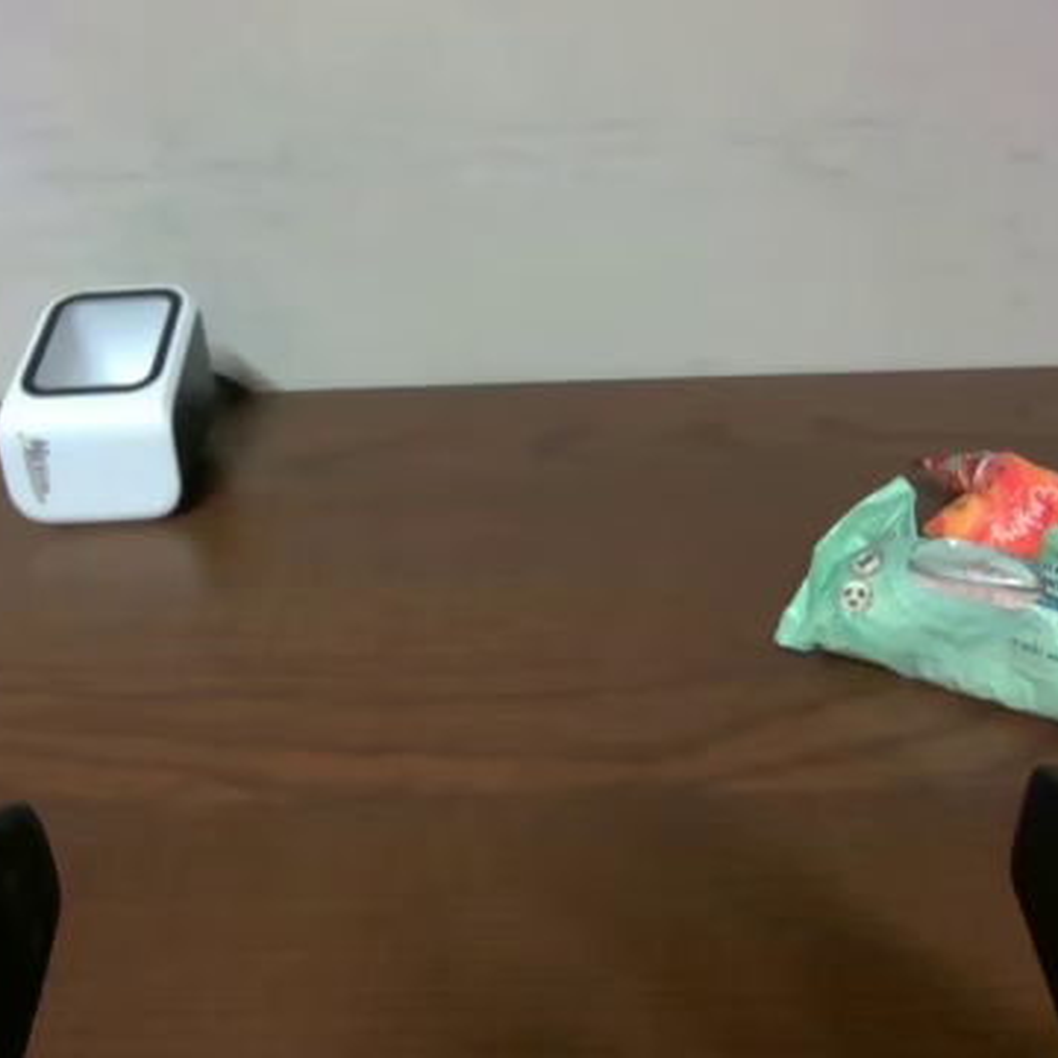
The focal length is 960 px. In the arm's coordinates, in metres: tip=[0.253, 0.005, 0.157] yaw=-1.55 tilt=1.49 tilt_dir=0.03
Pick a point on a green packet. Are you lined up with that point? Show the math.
Green packet: at (1000, 627)
Spot straight below the gripper: below the image
Gap right in the image: about 0.162 m
Gap up in the image: about 0.208 m
Image right, in the arm's axes = (cos(yaw), sin(yaw)) = (cos(-1.55), sin(-1.55)) = (0.021, -1.000)
Image up, in the arm's axes = (-sin(yaw), cos(yaw)) = (1.000, 0.021)
Move = gap right * image right + gap up * image up = 0.162 * (0.021, -1.000) + 0.208 * (1.000, 0.021) = (0.211, -0.158) m
Target = tip + move = (0.253, 0.005) + (0.211, -0.158) = (0.464, -0.153) m
Length of the move = sqrt(0.211^2 + (-0.158)^2) = 0.264 m
Lined up (within 0.02 m)? 0.264 >= 0.02, so no
